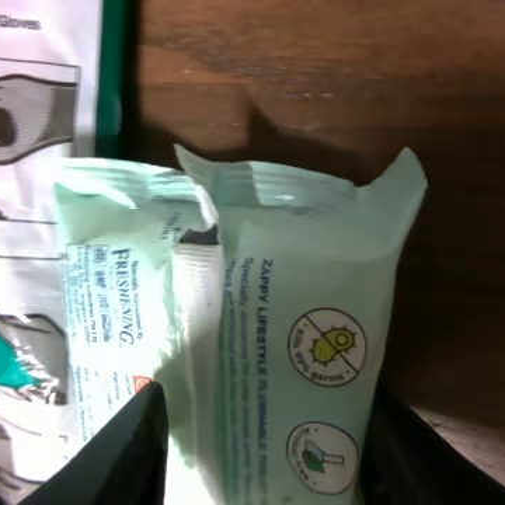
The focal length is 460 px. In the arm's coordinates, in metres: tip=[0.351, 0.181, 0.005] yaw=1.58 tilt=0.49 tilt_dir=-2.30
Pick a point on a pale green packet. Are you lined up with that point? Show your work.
Pale green packet: at (313, 229)
Going straight down, the gripper lands at: (247, 417)
Offset right in the picture ≈ 0.013 m
Offset up in the picture ≈ 0.040 m
Picture right, in the arm's axes = (cos(yaw), sin(yaw)) = (cos(1.58), sin(1.58)) = (-0.009, 1.000)
Picture up, in the arm's axes = (-sin(yaw), cos(yaw)) = (-1.000, -0.009)
Move = offset right × picture right + offset up × picture up = 0.013 × (-0.009, 1.000) + 0.040 × (-1.000, -0.009) = (-0.040, 0.013) m
New position = tip + move = (0.351, 0.181) + (-0.040, 0.013) = (0.311, 0.194) m
Length of the move = √((-0.040)² + 0.013²) = 0.042 m
Lined up (within 0.02 m)? 0.042 ≥ 0.02, so no
